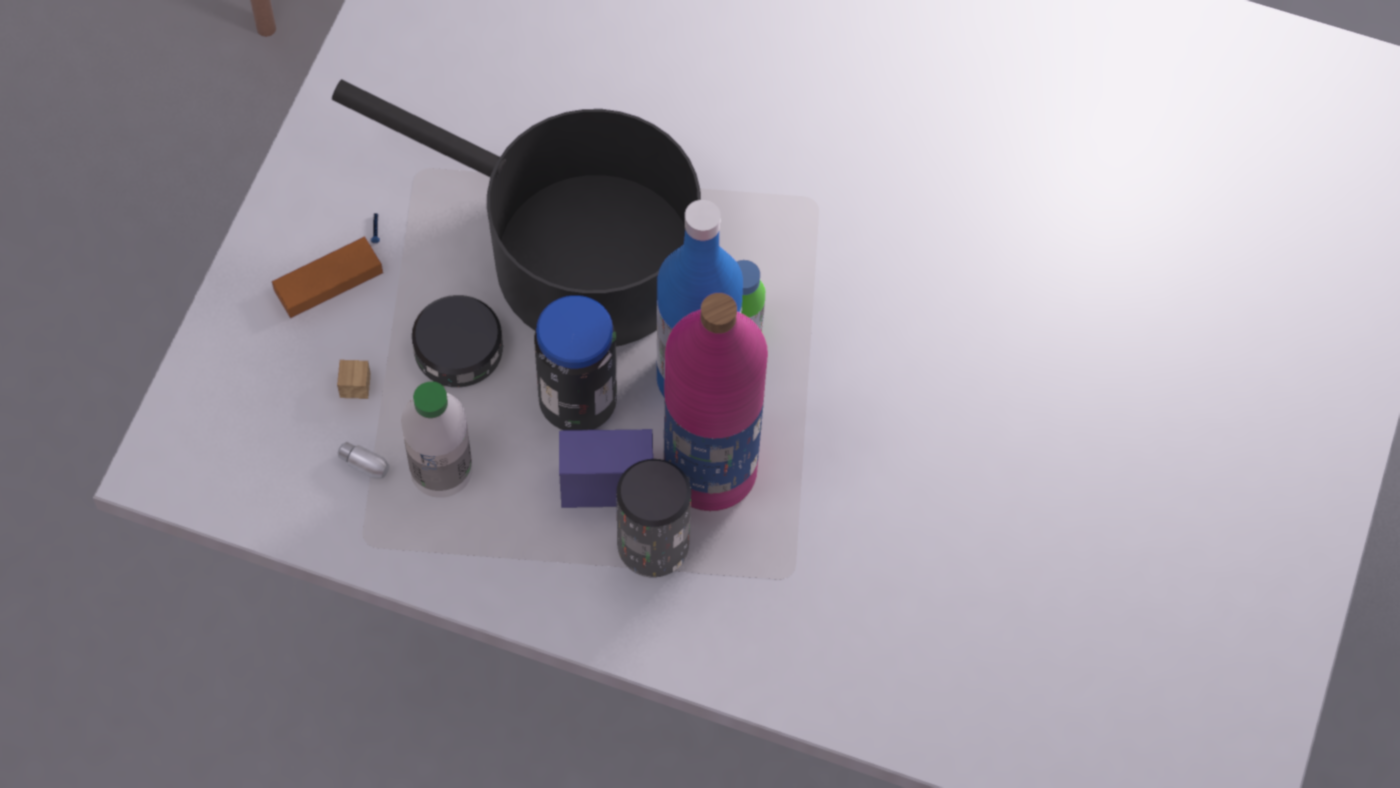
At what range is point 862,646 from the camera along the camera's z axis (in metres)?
2.441

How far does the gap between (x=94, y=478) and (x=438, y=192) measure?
106.2 centimetres

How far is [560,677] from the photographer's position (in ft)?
11.161

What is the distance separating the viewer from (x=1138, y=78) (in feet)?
8.934

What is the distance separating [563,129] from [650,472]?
0.385 metres

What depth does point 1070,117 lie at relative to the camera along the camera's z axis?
2701mm

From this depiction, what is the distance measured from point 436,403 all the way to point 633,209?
364 mm

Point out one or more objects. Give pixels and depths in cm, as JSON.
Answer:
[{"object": "plug", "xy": [363, 460], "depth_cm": 249.1}, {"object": "box", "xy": [598, 463], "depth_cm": 243.5}]

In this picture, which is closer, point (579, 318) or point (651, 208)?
point (579, 318)

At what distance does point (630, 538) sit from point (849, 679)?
23.6 centimetres

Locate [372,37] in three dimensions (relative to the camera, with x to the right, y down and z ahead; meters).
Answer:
(-0.331, -0.360, 2.727)

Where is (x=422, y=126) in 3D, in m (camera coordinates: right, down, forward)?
(-0.260, -0.250, 2.529)

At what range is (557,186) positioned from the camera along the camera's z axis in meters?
2.648

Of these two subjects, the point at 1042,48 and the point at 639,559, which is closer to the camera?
the point at 639,559

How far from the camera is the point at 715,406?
2.304 meters

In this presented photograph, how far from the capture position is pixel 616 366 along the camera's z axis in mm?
2492

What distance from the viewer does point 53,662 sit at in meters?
3.397

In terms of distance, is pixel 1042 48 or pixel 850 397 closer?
pixel 850 397
